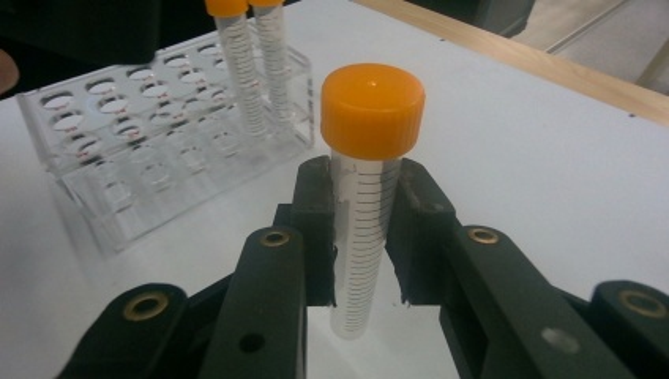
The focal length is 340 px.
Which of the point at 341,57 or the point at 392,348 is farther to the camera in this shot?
the point at 341,57

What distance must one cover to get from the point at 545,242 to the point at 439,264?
173 mm

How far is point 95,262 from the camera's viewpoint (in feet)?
0.670

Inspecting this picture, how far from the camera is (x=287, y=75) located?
0.220m

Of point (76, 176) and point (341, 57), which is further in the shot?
point (341, 57)

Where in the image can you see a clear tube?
[363,229]

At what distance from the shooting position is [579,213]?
228 mm

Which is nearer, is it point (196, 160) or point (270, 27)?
point (270, 27)

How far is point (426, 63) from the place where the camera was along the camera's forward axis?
1.172 ft

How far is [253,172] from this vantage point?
25.3 cm

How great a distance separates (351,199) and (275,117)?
6.86 inches

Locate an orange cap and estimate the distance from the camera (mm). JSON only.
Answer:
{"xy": [373, 109], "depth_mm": 58}

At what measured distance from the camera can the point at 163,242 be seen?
8.41 inches

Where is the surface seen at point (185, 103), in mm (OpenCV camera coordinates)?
(-86, -50, 198)

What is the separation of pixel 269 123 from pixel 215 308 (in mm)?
186

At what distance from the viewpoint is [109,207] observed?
0.192 meters

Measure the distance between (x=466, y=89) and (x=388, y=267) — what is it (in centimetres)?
21.0

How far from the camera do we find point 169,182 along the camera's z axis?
0.211 meters

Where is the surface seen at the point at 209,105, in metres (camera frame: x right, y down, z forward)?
(-0.073, -0.049, 0.199)
